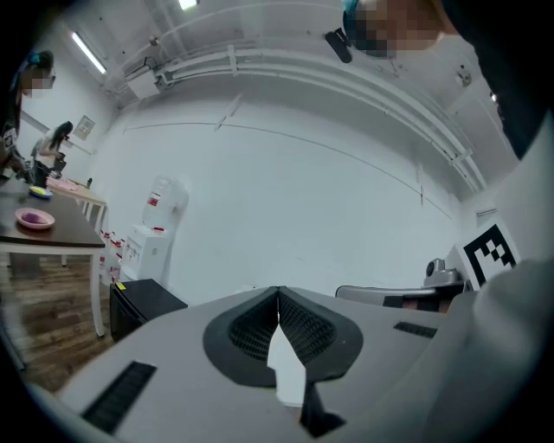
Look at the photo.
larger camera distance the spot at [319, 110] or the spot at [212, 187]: the spot at [319, 110]
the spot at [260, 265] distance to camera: 992 mm
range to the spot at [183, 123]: 1281 mm
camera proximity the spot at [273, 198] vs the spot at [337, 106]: the spot at [273, 198]
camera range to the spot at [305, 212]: 1056 mm
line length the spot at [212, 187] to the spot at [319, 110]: 1549 mm
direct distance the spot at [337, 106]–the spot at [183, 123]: 2046 mm
